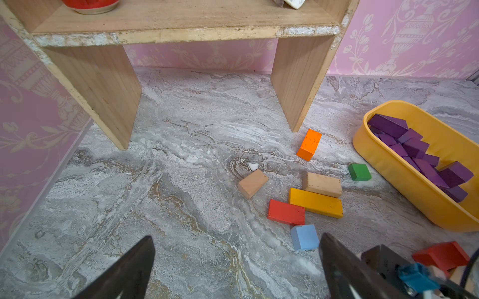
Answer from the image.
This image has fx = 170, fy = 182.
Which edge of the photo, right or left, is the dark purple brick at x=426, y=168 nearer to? Right.
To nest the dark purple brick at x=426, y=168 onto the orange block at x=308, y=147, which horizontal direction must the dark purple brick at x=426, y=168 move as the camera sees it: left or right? Left.
